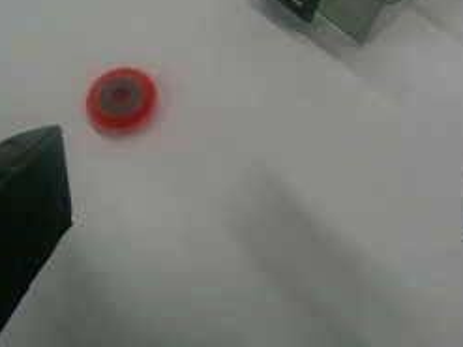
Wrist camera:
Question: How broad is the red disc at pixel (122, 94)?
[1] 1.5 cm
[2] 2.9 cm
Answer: [2] 2.9 cm

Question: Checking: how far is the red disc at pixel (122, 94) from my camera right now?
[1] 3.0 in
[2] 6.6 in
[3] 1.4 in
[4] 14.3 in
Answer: [2] 6.6 in

